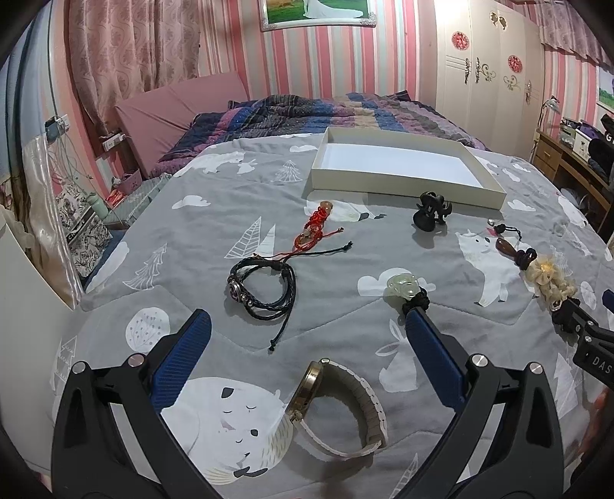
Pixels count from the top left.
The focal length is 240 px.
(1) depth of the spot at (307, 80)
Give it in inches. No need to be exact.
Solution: 95
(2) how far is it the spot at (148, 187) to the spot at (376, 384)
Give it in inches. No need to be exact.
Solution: 58
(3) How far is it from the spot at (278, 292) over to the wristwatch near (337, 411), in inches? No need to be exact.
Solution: 5
